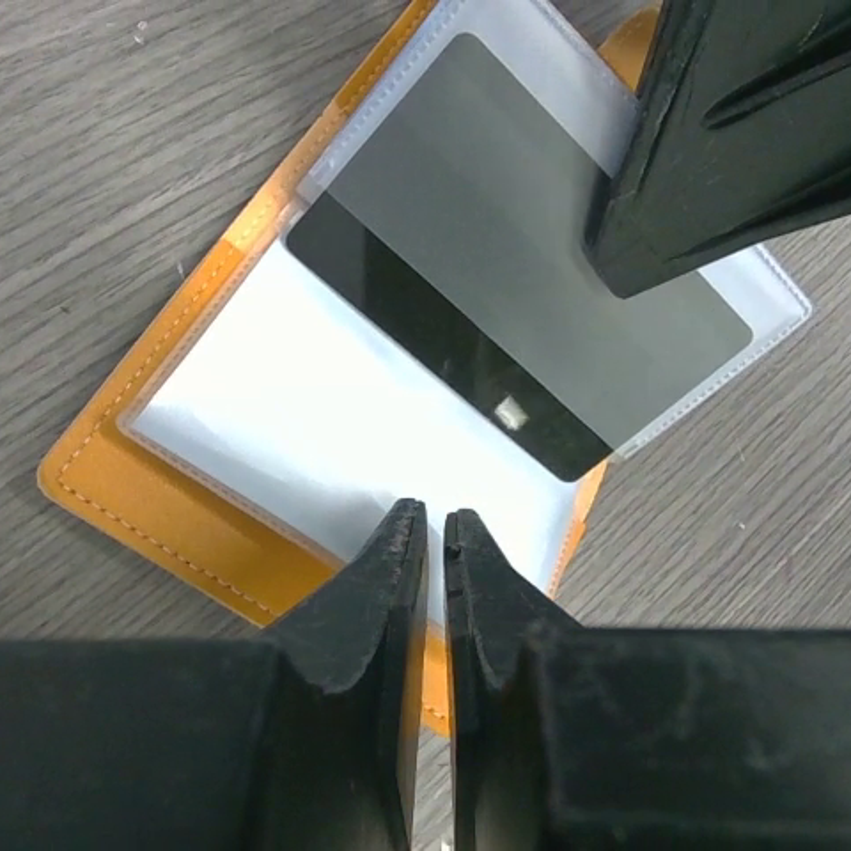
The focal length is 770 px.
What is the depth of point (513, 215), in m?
0.147
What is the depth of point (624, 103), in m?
0.137
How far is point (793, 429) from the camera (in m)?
0.225
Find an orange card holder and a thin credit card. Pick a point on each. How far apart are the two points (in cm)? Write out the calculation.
Orange card holder: at (103, 477), depth ~ 14.1 cm
Thin credit card: at (437, 234), depth ~ 15.0 cm
Offset in the image plane ~ 7.8 cm
Depth offset = 15.0 - 14.1 = 0.9 cm
Straight-line distance = sqrt(offset in the image plane**2 + depth offset**2) = sqrt(7.8**2 + 0.9**2) = 7.9 cm
